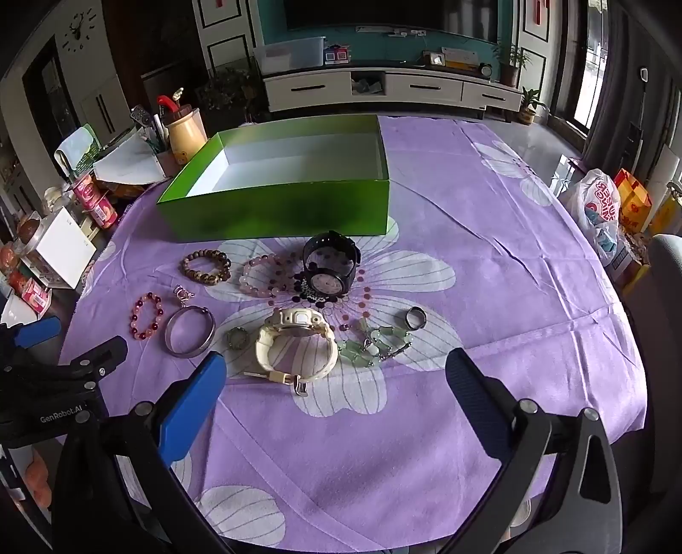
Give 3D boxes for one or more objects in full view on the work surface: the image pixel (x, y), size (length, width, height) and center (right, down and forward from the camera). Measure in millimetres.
black wristwatch: [324, 282]; [73, 57, 29]; [-12, -17, 255] mm

